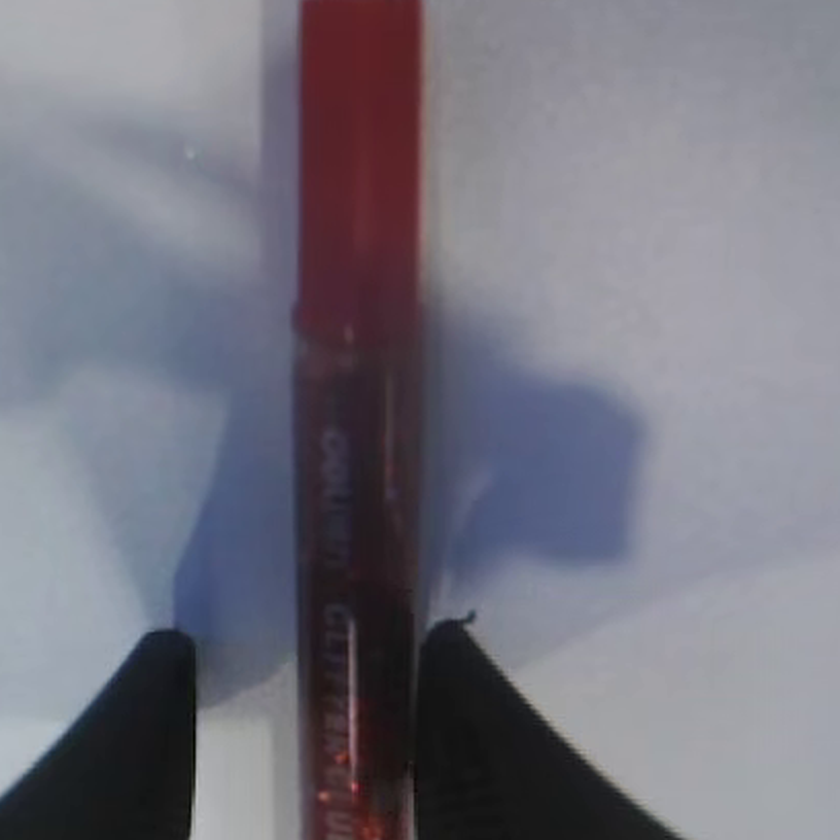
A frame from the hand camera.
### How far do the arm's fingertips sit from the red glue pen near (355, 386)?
41mm.

